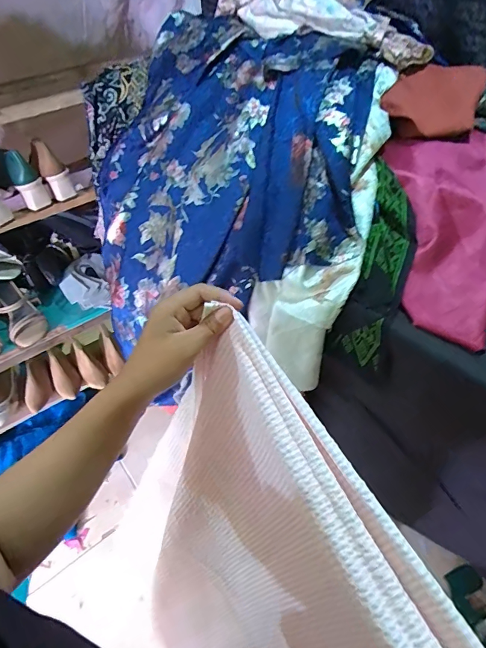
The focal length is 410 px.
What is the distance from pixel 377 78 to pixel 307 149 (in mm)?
225

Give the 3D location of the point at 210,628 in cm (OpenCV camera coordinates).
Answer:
(-4.8, 44.2, 62.4)

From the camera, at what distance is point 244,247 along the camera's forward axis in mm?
684

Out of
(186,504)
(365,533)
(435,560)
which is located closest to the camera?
(365,533)

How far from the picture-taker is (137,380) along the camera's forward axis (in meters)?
0.350

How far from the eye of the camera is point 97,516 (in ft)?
4.330

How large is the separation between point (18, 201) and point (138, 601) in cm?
112.3

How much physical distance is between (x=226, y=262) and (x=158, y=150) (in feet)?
0.867

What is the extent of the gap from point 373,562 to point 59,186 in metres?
0.963

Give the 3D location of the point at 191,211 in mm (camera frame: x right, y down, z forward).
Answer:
(-89, -195, 709)

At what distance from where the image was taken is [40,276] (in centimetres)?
109.8

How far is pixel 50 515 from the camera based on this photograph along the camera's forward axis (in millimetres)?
367

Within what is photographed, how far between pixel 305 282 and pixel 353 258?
0.085 meters

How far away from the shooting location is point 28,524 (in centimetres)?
36.4

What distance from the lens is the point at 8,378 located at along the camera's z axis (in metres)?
1.432

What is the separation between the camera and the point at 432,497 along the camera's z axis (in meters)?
0.843

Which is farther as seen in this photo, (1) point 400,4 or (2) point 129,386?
(1) point 400,4

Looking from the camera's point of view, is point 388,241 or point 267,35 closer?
point 388,241

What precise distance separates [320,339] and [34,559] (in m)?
0.515

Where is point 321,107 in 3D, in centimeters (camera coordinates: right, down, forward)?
(12.9, -35.7, 67.0)

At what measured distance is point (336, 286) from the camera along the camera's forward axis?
26.17 inches

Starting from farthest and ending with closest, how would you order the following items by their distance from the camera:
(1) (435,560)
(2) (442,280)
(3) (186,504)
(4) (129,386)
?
1. (1) (435,560)
2. (2) (442,280)
3. (3) (186,504)
4. (4) (129,386)

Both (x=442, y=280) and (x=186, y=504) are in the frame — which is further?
(x=442, y=280)
